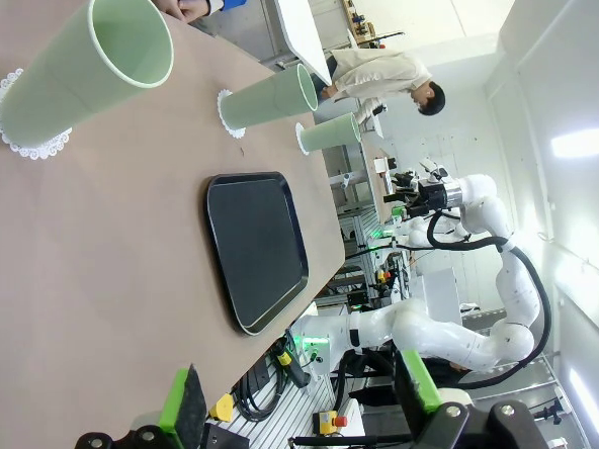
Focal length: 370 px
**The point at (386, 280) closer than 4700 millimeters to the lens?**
Yep.

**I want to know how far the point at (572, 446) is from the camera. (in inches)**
78.7 inches from the camera.

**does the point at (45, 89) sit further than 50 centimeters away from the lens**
Nope.

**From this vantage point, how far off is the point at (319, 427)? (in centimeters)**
It's 105.0 centimeters away.

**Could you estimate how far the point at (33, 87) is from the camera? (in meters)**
Around 0.205 meters.

